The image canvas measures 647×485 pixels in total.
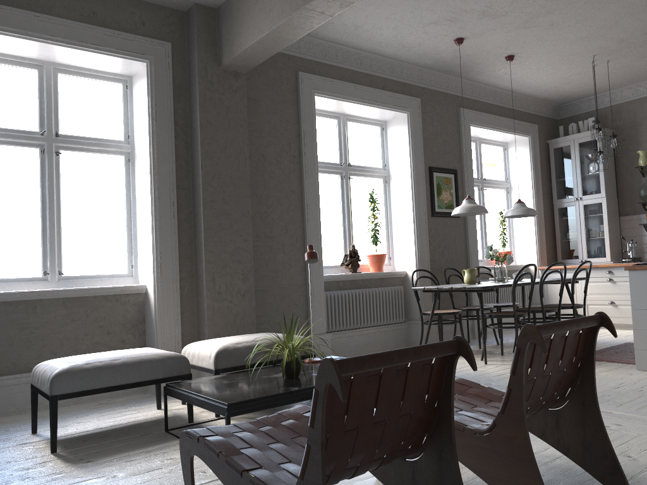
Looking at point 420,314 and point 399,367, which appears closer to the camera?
point 399,367

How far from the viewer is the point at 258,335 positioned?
427 centimetres

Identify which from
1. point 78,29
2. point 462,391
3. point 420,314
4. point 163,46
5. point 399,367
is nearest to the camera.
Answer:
point 399,367

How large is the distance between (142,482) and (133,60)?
3.43 meters

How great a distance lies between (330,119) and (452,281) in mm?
2467

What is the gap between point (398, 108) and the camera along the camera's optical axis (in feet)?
21.4

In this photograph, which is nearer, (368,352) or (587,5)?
(587,5)

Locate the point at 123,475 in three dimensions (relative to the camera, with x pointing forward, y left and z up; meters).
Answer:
(2.70, 1.08, -1.12)

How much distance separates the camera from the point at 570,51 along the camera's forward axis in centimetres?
637

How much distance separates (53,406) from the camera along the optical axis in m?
3.11

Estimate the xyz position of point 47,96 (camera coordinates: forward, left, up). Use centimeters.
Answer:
(455, 245, 118)

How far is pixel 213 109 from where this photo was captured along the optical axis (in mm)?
4852

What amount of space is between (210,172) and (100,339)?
164cm

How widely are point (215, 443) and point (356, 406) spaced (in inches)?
25.6

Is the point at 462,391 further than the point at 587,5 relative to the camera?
No

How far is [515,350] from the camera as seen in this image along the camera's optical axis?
1.94 metres

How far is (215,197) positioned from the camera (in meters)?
4.81

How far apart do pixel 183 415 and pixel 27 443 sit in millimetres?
928

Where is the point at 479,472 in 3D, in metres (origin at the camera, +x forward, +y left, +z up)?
(2.06, -0.49, -0.85)

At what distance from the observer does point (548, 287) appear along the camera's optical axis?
26.2 feet

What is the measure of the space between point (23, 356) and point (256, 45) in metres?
2.98

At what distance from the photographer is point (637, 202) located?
785 centimetres

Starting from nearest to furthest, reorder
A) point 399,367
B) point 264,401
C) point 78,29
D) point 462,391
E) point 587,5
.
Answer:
1. point 399,367
2. point 462,391
3. point 264,401
4. point 78,29
5. point 587,5
